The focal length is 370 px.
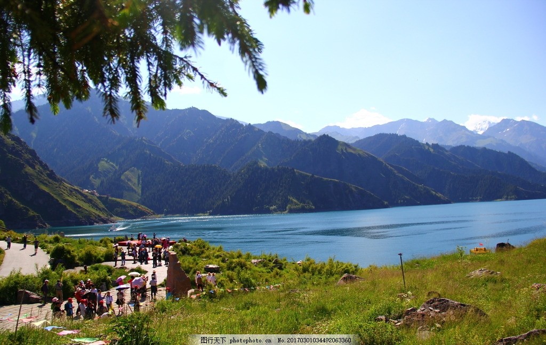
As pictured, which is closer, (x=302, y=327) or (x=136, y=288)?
(x=302, y=327)

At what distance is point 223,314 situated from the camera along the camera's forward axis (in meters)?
11.6

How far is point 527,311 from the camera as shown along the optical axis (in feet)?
30.2

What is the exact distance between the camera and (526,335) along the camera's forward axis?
7094mm

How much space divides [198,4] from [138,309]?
1335 cm

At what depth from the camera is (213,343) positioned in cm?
822

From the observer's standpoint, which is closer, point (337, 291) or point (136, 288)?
point (337, 291)

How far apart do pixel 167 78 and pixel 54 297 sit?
20.2m

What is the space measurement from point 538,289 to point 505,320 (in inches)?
135

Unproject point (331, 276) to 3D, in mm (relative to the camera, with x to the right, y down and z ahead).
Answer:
(3994, 7030, 24844)

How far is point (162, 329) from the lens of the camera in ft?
30.6

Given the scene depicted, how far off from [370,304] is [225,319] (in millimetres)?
5012

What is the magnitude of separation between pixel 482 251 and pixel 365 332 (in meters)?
24.8

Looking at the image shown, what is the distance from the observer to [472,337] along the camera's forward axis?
7609mm

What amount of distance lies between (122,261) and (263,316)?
22.9 metres

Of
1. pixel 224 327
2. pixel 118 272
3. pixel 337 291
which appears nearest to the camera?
pixel 224 327

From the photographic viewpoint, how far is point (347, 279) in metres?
19.4

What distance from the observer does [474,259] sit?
22516 millimetres

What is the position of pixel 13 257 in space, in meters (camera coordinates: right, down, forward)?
(-21.57, 7.07, 30.47)

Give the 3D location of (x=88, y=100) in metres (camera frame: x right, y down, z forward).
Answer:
(-2.01, -0.79, 3.99)

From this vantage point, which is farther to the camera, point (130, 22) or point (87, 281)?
point (87, 281)

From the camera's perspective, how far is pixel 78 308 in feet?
53.6

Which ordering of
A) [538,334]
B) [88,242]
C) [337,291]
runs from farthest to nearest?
1. [88,242]
2. [337,291]
3. [538,334]
